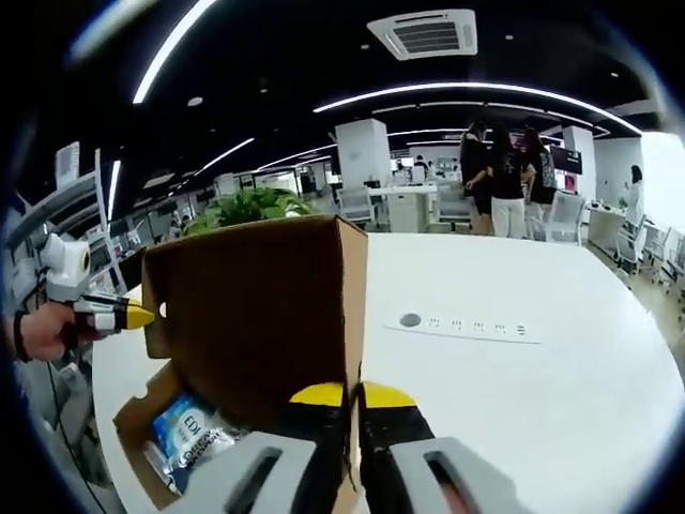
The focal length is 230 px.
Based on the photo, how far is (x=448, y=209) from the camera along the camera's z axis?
271.4cm

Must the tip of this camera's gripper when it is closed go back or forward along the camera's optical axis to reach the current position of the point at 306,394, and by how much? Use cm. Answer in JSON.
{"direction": "back", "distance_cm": 4.0}

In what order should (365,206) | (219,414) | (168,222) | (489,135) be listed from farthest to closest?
(168,222)
(365,206)
(489,135)
(219,414)

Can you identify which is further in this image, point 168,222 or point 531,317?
point 168,222

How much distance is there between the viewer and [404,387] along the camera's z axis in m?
0.28

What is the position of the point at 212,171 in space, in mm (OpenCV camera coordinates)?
(-3985, -2952, 5066)

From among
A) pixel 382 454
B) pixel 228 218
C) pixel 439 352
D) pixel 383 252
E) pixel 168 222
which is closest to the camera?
pixel 382 454

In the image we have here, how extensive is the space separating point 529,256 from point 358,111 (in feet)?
17.23

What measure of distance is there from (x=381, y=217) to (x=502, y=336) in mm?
3197

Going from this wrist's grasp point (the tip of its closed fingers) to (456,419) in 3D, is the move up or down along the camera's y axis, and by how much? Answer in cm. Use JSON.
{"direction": "down", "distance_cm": 12.0}

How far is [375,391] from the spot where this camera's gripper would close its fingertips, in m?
0.03

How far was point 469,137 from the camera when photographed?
6.289 feet

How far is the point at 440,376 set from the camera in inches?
11.07

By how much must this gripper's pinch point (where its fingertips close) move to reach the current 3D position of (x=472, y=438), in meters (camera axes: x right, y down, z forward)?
(0.127, 0.132, 0.054)

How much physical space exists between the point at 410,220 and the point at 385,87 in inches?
94.13

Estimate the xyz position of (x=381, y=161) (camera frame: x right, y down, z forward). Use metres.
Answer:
(0.728, -2.817, 5.056)

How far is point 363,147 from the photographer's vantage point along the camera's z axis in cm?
489.0

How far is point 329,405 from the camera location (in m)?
0.08

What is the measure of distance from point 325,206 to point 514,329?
5066 millimetres

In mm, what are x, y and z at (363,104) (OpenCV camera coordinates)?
(243, -3691, 3865)

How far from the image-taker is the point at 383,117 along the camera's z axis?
15.489 feet

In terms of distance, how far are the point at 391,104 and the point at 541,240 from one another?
13.918 ft

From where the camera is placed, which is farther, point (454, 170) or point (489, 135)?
point (454, 170)

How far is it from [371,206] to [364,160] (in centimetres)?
261.7

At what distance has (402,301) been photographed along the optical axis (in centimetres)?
48.0

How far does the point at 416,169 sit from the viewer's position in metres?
4.98

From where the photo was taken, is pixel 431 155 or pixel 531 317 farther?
pixel 431 155
